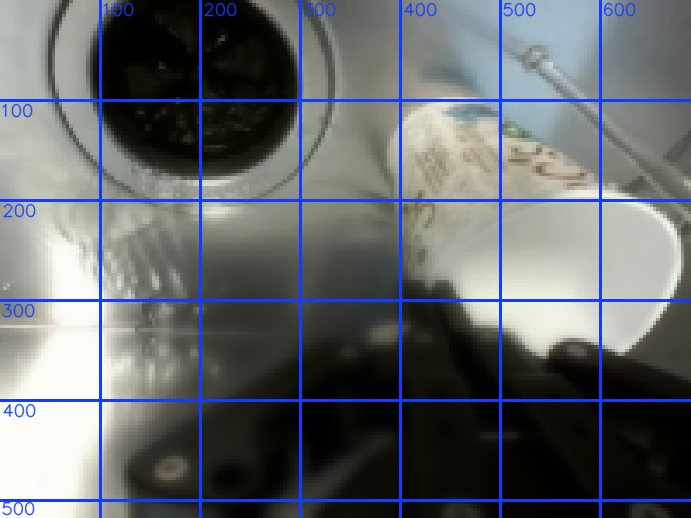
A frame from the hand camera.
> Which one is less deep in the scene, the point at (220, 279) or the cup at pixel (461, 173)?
The cup at pixel (461, 173).
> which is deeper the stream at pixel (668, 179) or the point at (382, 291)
The point at (382, 291).
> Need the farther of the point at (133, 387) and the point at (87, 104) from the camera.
The point at (133, 387).
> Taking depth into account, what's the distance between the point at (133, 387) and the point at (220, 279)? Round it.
About 7 centimeters.
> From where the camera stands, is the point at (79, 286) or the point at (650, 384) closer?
The point at (650, 384).
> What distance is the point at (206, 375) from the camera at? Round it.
About 29 centimeters.
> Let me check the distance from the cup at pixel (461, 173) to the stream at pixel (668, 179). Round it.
About 6 centimeters.
